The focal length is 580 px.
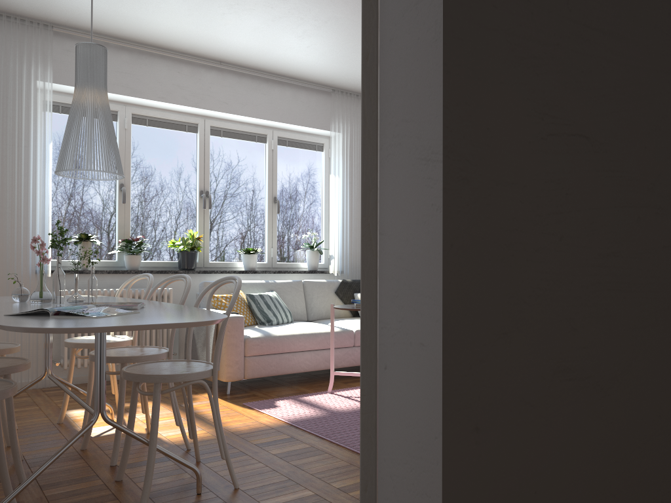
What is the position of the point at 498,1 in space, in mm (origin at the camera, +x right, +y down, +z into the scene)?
(180, -287, 641)

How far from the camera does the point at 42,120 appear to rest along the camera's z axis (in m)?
4.57

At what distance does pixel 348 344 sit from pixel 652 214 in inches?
167

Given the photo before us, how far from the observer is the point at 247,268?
5762 mm

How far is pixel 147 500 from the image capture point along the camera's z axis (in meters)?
2.32

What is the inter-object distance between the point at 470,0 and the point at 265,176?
5.60 metres

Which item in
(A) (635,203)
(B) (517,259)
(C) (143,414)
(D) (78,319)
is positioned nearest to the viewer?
(B) (517,259)

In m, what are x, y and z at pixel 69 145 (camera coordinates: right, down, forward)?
(-1.15, -0.50, 2.52)

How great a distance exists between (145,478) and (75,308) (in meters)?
0.74

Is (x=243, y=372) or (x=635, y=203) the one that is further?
(x=243, y=372)

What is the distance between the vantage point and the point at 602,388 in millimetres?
757

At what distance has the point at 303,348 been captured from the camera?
4.72 meters

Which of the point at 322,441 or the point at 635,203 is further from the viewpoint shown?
the point at 322,441

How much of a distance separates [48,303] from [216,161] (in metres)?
3.12

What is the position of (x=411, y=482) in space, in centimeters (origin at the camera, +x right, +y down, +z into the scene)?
(8, 24, 62)

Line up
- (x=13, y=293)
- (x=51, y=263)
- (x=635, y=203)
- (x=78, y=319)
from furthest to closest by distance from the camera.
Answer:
(x=51, y=263) → (x=13, y=293) → (x=78, y=319) → (x=635, y=203)

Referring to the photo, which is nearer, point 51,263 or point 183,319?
point 183,319

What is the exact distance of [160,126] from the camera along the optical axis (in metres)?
5.45

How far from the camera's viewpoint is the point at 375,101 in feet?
2.21

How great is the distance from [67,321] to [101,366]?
0.44 metres

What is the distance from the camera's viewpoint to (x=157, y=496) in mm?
2423

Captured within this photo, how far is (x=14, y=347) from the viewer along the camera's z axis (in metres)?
3.19

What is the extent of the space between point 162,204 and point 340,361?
2.24m
